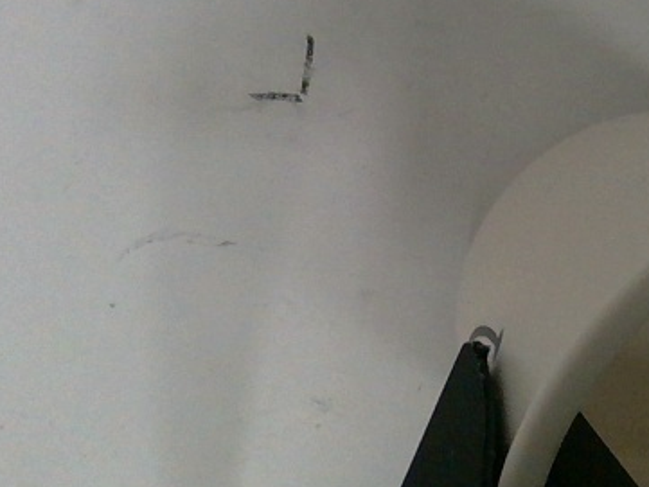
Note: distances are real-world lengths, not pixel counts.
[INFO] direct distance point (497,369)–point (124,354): 4.6 inches.
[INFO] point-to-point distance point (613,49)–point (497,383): 4.1 inches.
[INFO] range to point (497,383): 3.4 inches.
